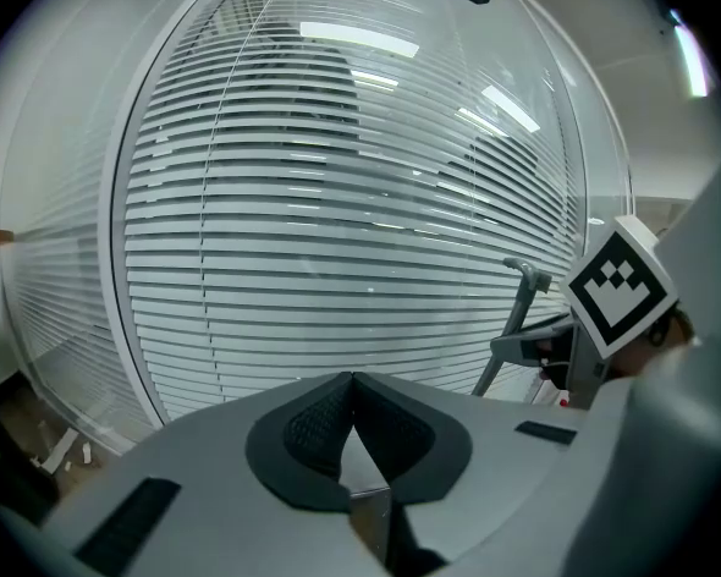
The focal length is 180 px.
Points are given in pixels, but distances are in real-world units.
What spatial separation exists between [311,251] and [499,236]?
32.1 centimetres

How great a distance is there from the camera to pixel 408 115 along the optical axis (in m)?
0.190

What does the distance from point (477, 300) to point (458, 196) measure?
7.16 inches

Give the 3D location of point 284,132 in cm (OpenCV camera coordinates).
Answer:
(-9.0, -18.7, 17.0)

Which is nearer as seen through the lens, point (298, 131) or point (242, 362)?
point (298, 131)

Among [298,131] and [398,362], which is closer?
[298,131]

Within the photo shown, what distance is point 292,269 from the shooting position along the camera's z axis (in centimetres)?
21.1

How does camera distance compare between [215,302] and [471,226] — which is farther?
[471,226]

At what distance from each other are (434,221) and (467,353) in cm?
26.6

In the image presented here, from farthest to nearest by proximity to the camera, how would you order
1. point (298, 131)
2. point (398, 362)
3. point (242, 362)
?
point (398, 362), point (242, 362), point (298, 131)

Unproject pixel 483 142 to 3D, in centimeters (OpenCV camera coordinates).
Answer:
(20.6, -24.0, 22.5)

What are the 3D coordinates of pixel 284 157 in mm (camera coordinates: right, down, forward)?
(-87, -151, 175)

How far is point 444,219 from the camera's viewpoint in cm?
24.5

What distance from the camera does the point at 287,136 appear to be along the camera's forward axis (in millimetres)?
167

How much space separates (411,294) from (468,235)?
13.4 cm

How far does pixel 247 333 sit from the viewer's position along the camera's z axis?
215 mm

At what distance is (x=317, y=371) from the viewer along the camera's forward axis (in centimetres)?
25.3

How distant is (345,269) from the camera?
0.229 metres

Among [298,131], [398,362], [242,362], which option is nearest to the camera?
[298,131]

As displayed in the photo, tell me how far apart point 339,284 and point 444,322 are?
188 millimetres

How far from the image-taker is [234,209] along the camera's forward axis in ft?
0.571

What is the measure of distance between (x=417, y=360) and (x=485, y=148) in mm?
378

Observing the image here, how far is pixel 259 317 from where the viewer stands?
0.214m
